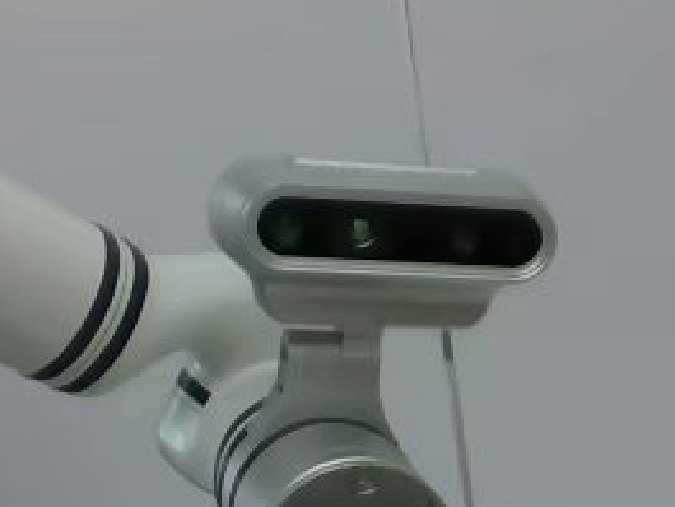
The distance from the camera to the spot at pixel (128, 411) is 82.9 centimetres.
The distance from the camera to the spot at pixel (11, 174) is 83.4 centimetres.
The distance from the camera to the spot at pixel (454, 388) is 85.3 centimetres.
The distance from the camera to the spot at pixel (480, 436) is 85.2 centimetres.
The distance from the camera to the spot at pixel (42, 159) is 83.5 centimetres.
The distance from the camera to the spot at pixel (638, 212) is 85.3 centimetres.
